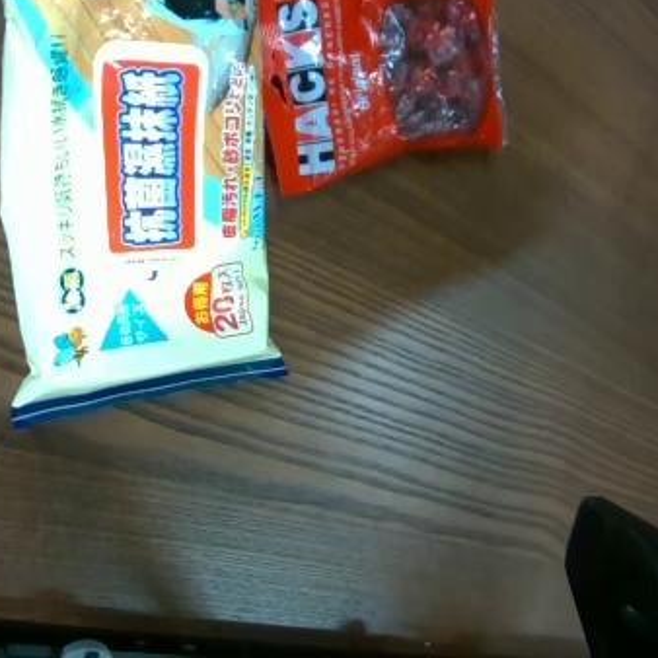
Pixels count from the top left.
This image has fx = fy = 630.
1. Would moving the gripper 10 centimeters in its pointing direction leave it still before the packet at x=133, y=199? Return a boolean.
True
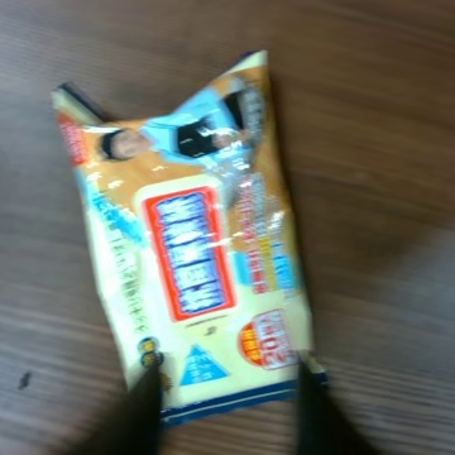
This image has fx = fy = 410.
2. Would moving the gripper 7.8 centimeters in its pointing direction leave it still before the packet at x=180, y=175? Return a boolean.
True
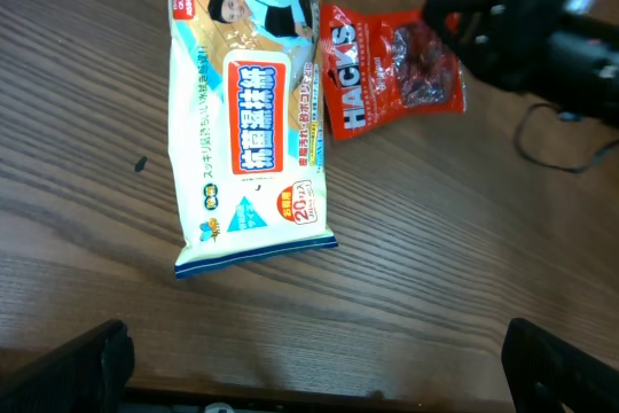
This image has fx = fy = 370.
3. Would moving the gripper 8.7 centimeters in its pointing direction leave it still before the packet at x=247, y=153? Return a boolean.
True
